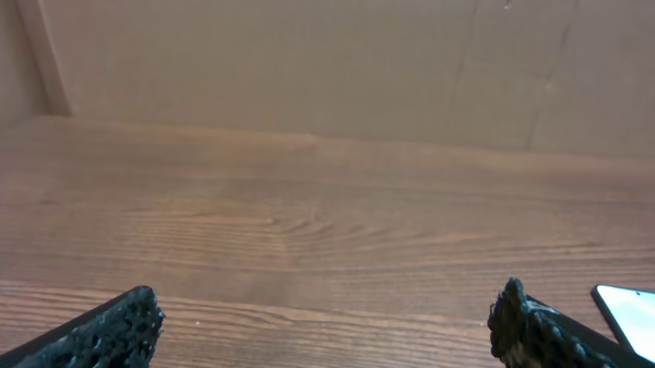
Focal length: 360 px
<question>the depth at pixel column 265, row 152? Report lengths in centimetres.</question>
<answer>55.7 cm</answer>
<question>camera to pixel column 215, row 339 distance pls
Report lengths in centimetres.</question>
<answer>27.4 cm</answer>
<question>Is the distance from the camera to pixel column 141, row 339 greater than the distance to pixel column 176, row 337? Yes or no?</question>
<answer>No</answer>
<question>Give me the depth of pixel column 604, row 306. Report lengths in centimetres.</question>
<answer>31.0 cm</answer>
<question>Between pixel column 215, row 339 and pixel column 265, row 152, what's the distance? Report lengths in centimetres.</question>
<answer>33.0 cm</answer>
